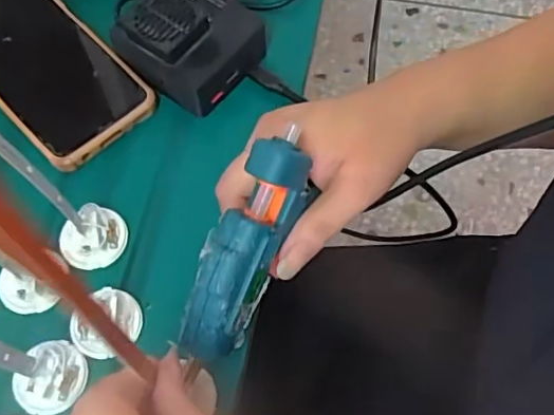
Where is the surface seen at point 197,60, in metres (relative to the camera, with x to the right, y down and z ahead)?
(-0.050, -0.092, 0.378)

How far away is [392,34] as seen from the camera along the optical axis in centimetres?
133.8

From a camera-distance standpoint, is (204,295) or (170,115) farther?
(170,115)

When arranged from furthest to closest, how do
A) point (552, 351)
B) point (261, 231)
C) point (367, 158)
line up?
point (367, 158) → point (261, 231) → point (552, 351)

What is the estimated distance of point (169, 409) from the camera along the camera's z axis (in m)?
0.252

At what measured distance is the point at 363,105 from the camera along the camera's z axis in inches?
12.61

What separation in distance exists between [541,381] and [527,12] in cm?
134.2

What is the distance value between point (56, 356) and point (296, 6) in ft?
0.933

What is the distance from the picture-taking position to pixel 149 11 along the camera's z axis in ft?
1.240

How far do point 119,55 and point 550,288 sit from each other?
0.305 metres

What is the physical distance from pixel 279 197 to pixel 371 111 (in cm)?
7.3

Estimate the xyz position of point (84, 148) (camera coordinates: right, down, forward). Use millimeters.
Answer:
(-119, -36, 374)

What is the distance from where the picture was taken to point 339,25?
135.1cm

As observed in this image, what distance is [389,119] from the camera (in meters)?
0.317

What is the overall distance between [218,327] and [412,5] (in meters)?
1.241

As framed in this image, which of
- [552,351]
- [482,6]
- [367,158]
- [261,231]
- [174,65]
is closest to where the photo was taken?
[552,351]

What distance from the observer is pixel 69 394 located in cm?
32.2

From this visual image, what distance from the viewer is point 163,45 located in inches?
14.47

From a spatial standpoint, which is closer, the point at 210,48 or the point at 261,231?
the point at 261,231

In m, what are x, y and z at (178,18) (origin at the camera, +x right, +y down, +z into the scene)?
(-0.061, -0.117, 0.375)

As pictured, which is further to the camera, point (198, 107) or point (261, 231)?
point (198, 107)

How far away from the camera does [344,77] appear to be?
128.5cm

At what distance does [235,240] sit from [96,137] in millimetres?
149
